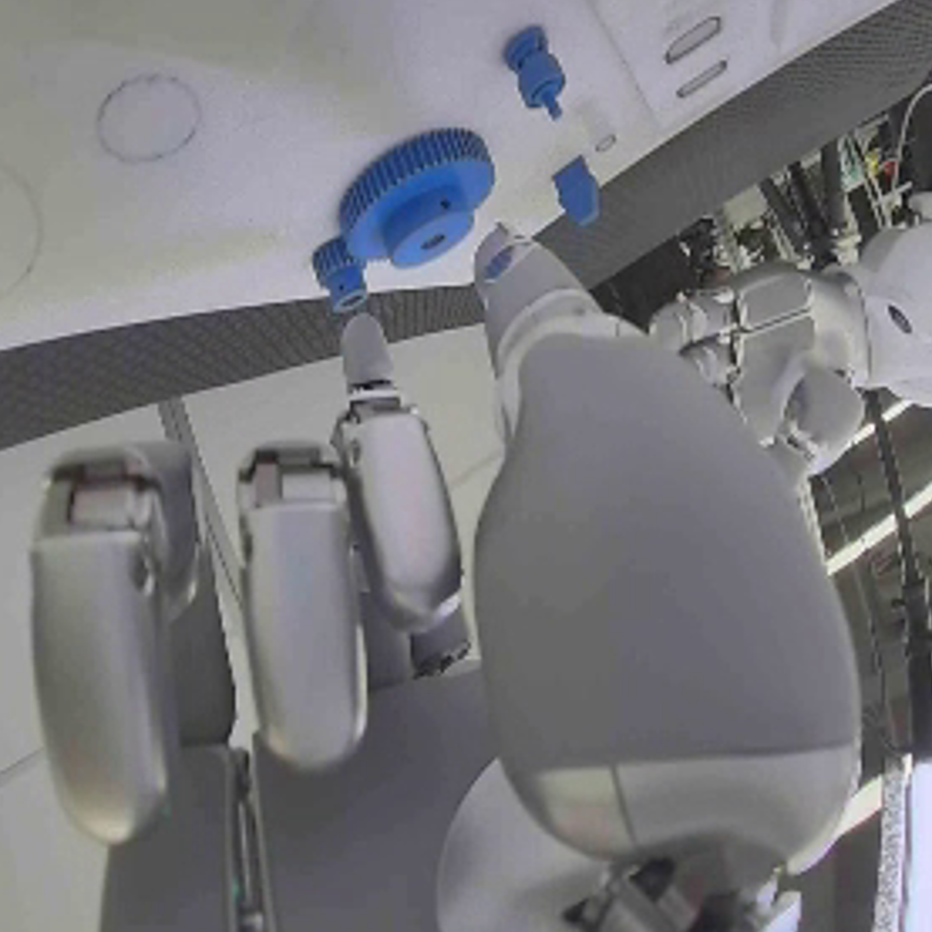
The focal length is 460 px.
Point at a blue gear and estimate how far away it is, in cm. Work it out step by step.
Pixel: (418, 200)
Endpoints: (343, 238), (488, 166)
Size in the image = sqrt((488 - 343)**2 + (238 - 166)**2) = 162 px
True size ~ 5.7 cm
Depth = focal length * true size / size in the image = 460 * 5.7 / 162 = 16.2 cm
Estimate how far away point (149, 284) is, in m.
0.13
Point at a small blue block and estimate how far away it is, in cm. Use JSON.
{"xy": [577, 186], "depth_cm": 22.0}
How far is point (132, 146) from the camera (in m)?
0.08
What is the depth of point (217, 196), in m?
0.12
